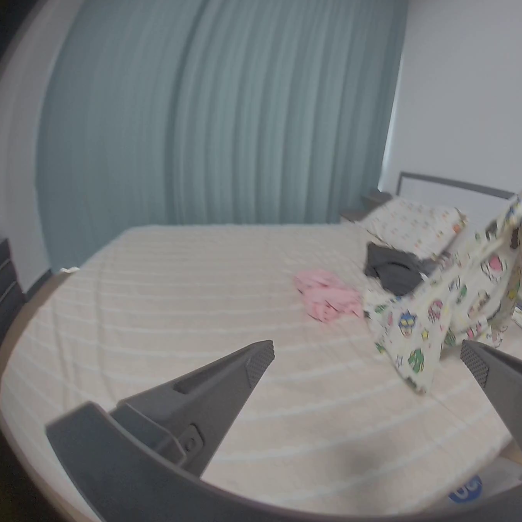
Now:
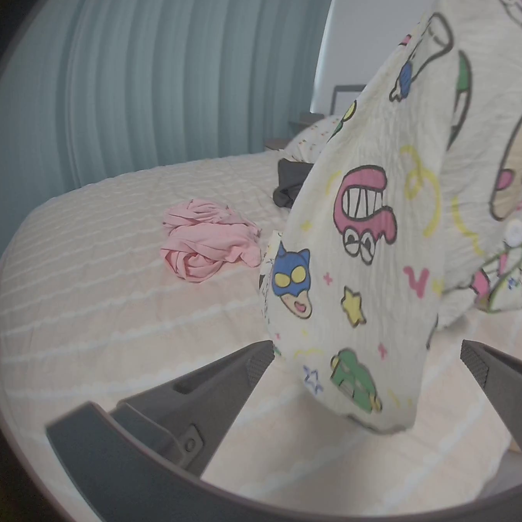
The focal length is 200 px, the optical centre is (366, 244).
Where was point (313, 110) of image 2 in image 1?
[381, 188]
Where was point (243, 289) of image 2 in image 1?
[358, 329]
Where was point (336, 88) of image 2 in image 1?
[401, 174]
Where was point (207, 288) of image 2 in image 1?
[334, 326]
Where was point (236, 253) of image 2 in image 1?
[350, 308]
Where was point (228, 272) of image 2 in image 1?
[345, 318]
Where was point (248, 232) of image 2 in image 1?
[356, 295]
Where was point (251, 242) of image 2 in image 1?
[358, 301]
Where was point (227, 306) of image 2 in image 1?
[349, 338]
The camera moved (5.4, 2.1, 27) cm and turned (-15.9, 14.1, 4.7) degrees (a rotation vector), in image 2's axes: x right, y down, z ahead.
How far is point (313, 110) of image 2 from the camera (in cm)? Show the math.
Same point in image 1: (381, 188)
Lens distortion: too large to triangulate
Depth ~ 135.1 cm
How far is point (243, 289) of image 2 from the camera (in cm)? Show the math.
Same point in image 1: (358, 329)
Lens distortion: too large to triangulate
Depth ~ 29.1 cm
